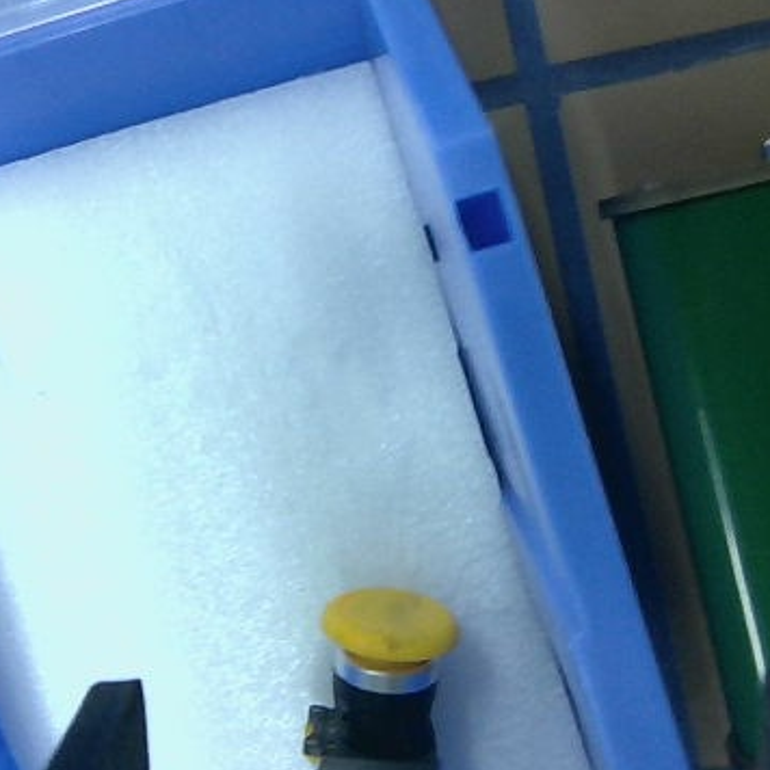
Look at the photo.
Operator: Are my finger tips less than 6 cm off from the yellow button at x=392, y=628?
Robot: No
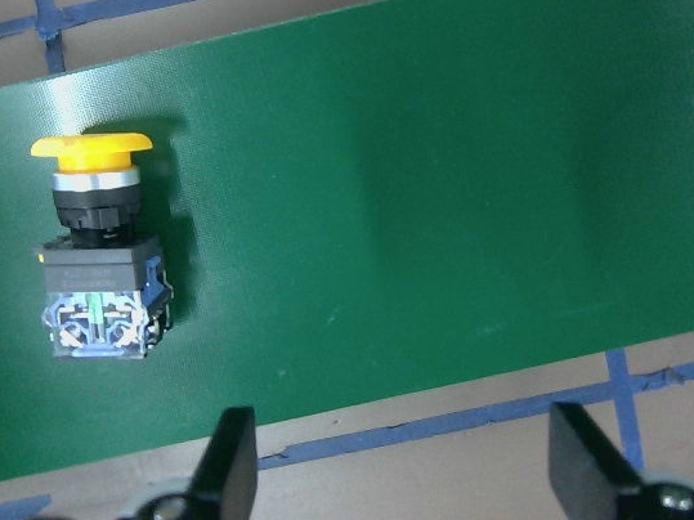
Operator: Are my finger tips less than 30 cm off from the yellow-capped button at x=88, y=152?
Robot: Yes
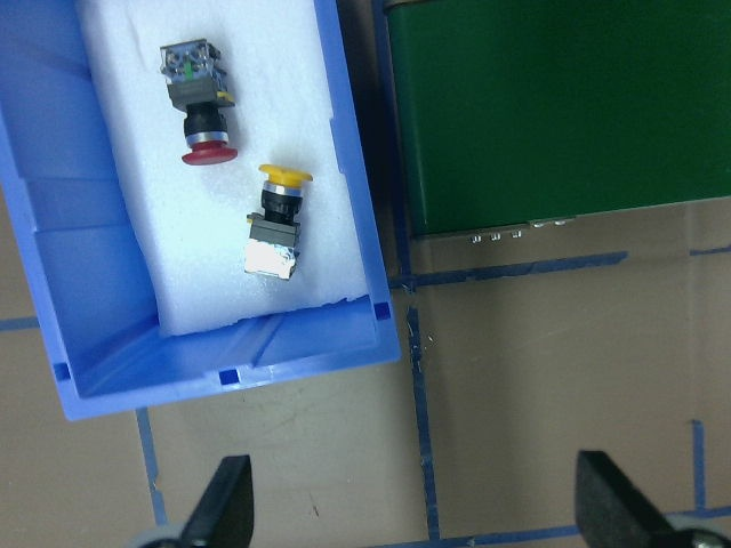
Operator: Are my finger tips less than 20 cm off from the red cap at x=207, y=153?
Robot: No
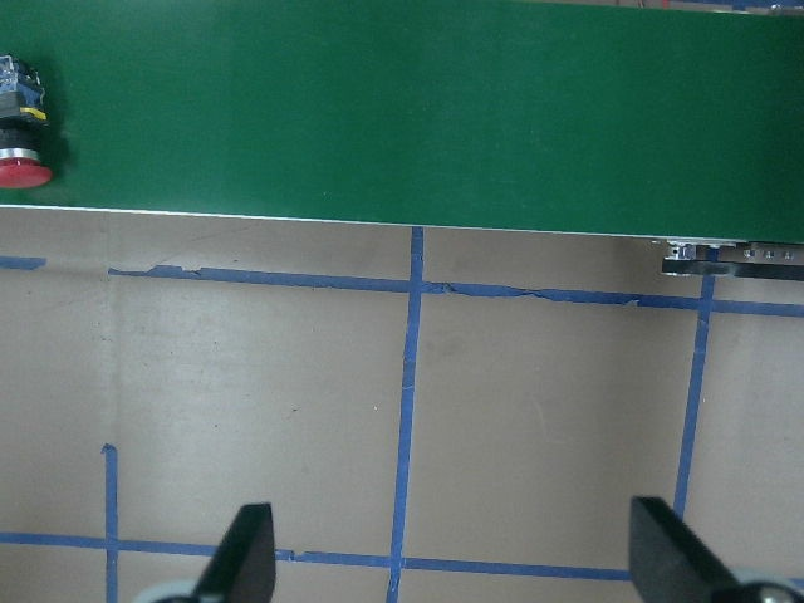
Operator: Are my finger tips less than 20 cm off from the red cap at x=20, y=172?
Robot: No
